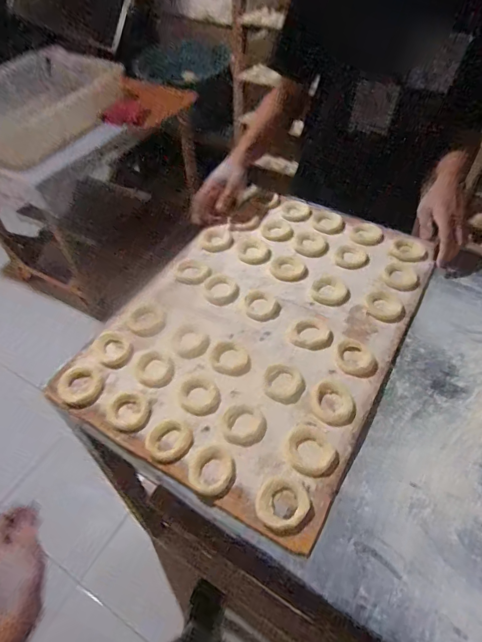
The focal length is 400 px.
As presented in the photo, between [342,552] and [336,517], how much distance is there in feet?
0.119

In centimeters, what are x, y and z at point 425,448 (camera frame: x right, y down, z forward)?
(24.2, 16.7, 52.0)

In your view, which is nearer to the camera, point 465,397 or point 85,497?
point 465,397

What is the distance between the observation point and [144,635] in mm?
1267

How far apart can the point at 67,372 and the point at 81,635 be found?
43.79 inches

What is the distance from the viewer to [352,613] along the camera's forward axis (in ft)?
1.326

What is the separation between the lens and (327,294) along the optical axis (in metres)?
0.685

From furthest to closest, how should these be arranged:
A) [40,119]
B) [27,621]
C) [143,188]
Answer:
1. [143,188]
2. [40,119]
3. [27,621]

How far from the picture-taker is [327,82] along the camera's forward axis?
0.867m

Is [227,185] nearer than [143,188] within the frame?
Yes

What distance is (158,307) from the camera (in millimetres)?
683

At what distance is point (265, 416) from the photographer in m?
0.539

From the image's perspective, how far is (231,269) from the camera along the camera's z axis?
733 mm

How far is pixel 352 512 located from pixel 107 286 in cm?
188.8

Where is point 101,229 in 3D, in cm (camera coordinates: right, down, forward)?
(-69.0, -45.4, 197.0)

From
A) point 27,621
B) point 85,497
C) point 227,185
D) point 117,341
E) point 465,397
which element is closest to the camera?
point 27,621

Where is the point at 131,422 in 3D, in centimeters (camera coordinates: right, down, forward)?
(-15.0, 13.9, 54.5)

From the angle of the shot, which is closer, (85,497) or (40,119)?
(85,497)

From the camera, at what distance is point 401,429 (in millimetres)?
540

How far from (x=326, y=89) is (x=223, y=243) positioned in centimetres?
42.4

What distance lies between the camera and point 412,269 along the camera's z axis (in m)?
0.724

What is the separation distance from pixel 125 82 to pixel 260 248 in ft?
4.347

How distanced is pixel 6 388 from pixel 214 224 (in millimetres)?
1381
